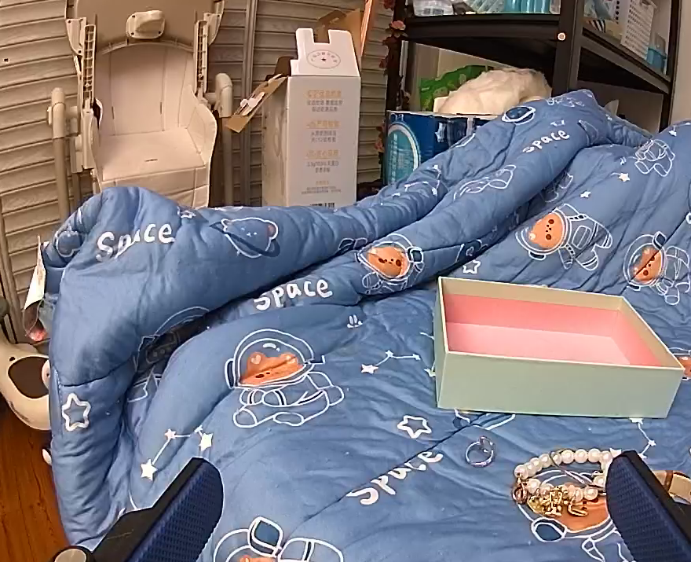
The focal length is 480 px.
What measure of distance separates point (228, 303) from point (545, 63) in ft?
3.582

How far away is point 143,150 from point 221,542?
48.37 inches

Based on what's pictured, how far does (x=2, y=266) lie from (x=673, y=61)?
7.095ft

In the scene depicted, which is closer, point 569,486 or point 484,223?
point 569,486

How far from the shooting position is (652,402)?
0.317 metres

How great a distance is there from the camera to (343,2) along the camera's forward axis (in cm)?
166.6

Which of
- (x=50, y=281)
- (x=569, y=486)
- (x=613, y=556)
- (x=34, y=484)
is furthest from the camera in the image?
(x=34, y=484)

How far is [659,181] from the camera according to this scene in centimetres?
50.2

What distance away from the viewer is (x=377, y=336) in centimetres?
43.1

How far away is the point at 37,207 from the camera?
1189 mm

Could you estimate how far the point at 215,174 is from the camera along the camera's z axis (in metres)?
1.327

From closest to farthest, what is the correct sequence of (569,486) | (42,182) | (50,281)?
(569,486), (50,281), (42,182)

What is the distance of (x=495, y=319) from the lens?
1.533 feet

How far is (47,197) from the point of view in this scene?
1.189 meters

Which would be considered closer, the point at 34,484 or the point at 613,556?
the point at 613,556

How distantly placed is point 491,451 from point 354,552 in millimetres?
122

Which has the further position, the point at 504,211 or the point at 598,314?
the point at 504,211

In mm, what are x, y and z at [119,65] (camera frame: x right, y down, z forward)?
(-668, -623, 1187)

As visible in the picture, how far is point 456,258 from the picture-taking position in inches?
21.22

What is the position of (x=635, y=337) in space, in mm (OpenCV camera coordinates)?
(275, 51, 398)

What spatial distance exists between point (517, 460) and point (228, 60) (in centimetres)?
153.4

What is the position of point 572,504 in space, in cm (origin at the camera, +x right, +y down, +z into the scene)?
(13.5, 13.5, 24.5)

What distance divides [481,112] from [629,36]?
0.566 metres
